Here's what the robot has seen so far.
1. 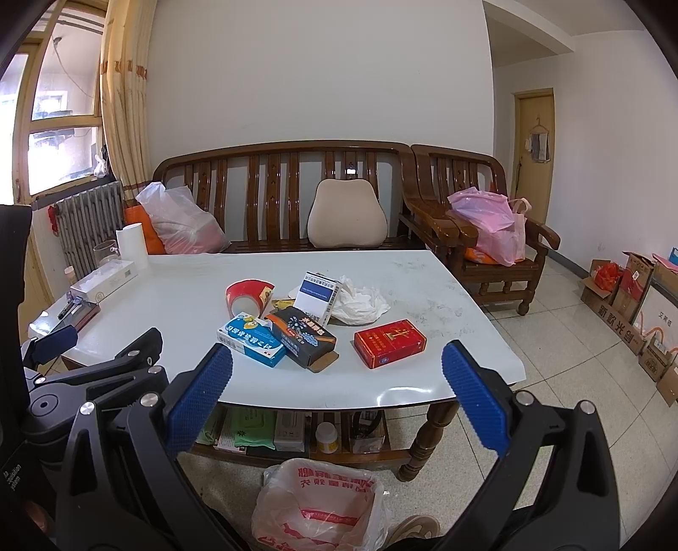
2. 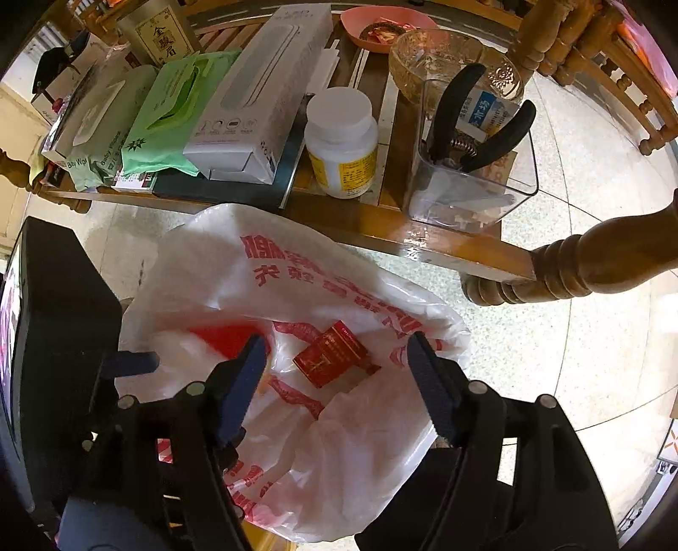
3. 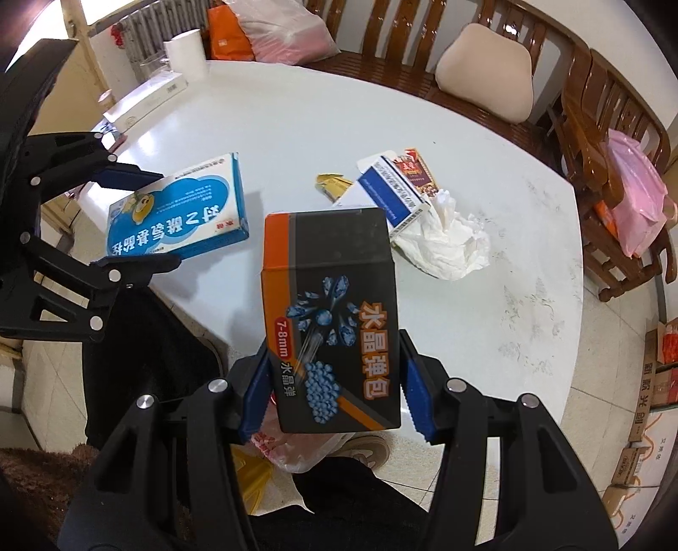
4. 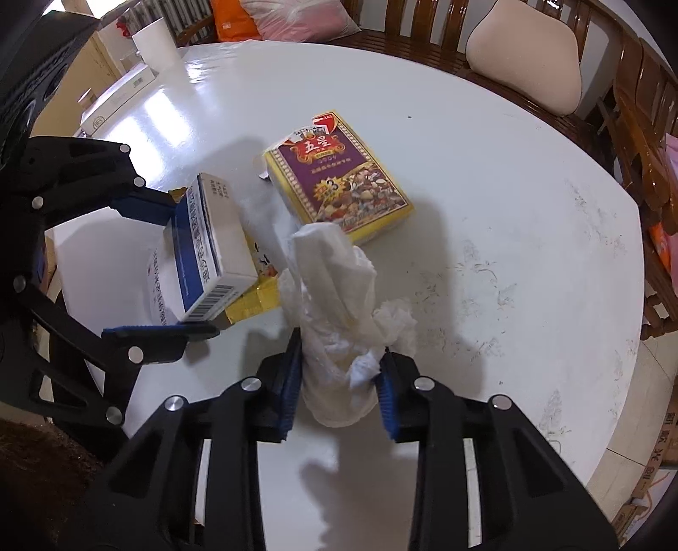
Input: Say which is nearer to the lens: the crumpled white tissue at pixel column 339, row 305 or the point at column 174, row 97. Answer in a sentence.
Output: Of the crumpled white tissue at pixel column 339, row 305 and the point at column 174, row 97, the shallower in depth is the crumpled white tissue at pixel column 339, row 305.
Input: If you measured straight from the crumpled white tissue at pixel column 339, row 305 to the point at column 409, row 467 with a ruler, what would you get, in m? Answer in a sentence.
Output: A string stretched from the crumpled white tissue at pixel column 339, row 305 to the point at column 409, row 467 would measure 0.10 m.
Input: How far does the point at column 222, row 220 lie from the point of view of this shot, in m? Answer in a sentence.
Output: The point at column 222, row 220 has a depth from the camera of 0.10 m.
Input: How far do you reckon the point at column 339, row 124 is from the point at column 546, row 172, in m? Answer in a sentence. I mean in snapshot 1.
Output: The point at column 339, row 124 and the point at column 546, row 172 sit about 2.41 m from each other.
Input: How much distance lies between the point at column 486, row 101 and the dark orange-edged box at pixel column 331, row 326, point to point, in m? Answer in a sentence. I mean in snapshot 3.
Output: Taking depth into account, the point at column 486, row 101 and the dark orange-edged box at pixel column 331, row 326 are 1.09 m apart.
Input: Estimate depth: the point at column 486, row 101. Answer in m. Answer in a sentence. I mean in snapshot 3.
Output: Relative to the camera, the point at column 486, row 101 sits at a depth of 0.72 m.
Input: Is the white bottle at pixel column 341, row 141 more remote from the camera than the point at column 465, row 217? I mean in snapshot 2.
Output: No
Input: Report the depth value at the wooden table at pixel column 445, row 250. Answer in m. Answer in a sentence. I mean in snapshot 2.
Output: The estimated depth of the wooden table at pixel column 445, row 250 from the camera is 0.20 m.
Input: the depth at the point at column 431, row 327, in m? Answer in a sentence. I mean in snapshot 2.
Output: The distance between the lens and the point at column 431, row 327 is 0.16 m.
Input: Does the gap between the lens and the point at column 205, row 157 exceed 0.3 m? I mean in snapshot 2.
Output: No
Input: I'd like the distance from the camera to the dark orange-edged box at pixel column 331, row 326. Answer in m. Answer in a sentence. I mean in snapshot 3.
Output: From where the picture was taken, the dark orange-edged box at pixel column 331, row 326 is about 0.09 m away.
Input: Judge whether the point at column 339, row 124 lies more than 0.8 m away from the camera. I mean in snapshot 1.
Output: Yes
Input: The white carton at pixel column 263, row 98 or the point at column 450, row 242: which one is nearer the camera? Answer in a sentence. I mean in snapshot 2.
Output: From the camera's viewpoint, the closer of the white carton at pixel column 263, row 98 and the point at column 450, row 242 is the white carton at pixel column 263, row 98.
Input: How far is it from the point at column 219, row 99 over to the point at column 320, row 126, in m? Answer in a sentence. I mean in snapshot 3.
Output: As the crow flies, the point at column 219, row 99 to the point at column 320, row 126 is 0.22 m.
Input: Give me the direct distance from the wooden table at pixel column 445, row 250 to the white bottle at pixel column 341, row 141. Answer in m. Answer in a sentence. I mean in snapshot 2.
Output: The real-world distance between the wooden table at pixel column 445, row 250 and the white bottle at pixel column 341, row 141 is approximately 0.12 m.
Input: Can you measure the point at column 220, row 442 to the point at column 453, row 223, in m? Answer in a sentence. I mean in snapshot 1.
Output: The vector from the point at column 220, row 442 to the point at column 453, row 223 has a length of 1.09 m.
